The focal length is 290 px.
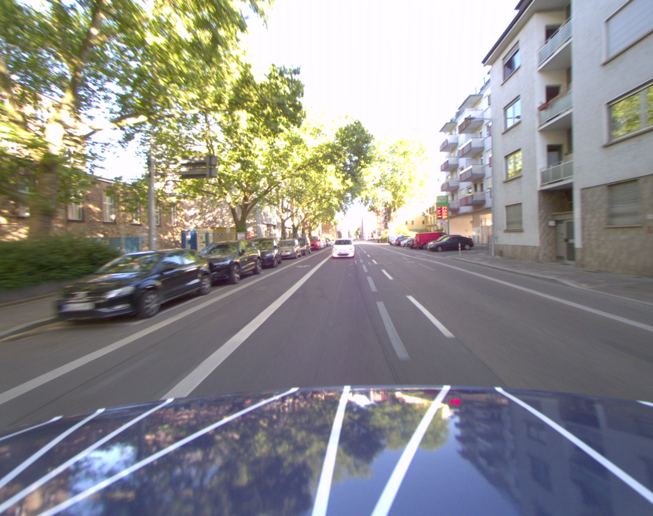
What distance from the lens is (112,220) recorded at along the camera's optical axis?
31.2 meters

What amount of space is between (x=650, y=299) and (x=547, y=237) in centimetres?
713

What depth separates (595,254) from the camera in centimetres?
1013

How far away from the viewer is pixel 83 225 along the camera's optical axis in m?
27.7

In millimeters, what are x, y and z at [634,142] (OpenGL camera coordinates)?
(9684, 3628, -8321)

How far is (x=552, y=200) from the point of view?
13040mm

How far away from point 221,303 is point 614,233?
1296 cm

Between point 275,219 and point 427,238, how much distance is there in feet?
91.4

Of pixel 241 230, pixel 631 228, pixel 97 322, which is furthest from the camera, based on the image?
pixel 241 230

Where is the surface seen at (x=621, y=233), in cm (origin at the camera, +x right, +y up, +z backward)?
(986, 82, -908)

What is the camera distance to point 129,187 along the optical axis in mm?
25101

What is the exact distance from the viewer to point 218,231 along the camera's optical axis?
29.4 metres

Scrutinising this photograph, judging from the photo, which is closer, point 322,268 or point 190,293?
point 190,293

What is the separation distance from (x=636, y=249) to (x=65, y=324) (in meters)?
14.9

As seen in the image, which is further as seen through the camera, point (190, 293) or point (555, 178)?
point (555, 178)

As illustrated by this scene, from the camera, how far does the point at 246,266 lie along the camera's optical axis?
487 inches

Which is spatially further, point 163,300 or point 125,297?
point 163,300

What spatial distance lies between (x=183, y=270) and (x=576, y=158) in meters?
14.5

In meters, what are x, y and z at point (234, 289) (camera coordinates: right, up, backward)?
(-3.22, -1.06, -10.86)

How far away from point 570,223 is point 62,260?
18916 mm

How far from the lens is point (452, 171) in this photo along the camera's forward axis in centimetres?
3918

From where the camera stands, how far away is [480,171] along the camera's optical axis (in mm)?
30447

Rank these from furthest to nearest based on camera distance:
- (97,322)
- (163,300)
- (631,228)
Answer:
(631,228)
(163,300)
(97,322)
